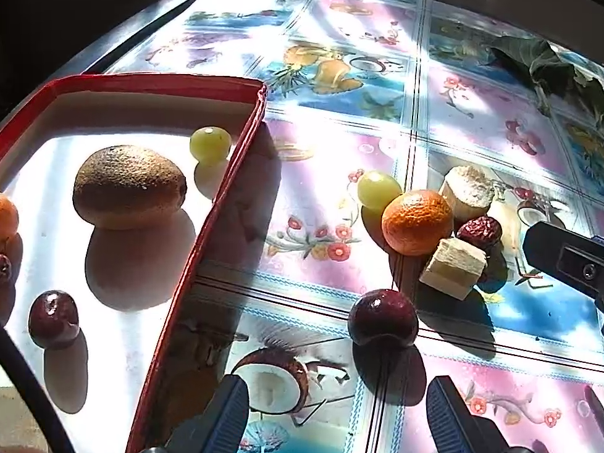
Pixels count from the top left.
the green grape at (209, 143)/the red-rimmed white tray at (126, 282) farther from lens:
the green grape
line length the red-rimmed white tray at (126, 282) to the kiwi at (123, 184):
0.05 metres
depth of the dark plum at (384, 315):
0.16 metres
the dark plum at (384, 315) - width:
0.03 metres
